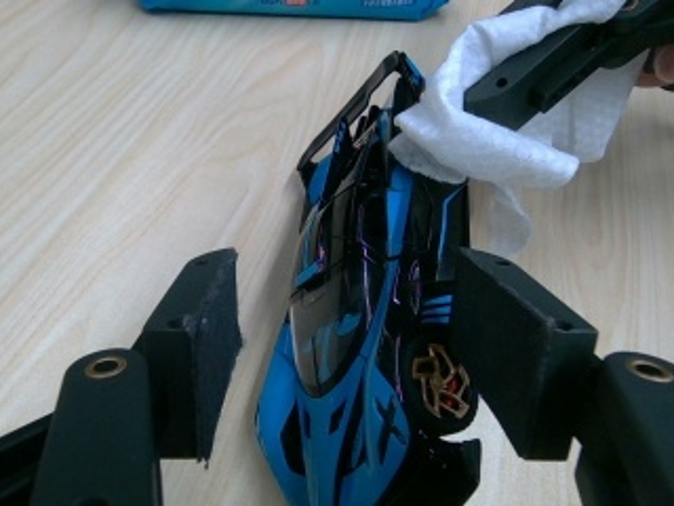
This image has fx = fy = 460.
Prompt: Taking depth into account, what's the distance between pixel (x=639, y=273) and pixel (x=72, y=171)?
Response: Approx. 258 mm.

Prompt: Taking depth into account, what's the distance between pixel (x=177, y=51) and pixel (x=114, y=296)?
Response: Approx. 157 mm.

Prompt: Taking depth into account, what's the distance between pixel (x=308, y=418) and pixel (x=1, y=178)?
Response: Approx. 168 mm.

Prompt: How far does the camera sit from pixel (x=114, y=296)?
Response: Approx. 165 mm.

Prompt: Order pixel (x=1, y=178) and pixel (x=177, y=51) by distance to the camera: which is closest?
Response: Pixel (x=1, y=178).

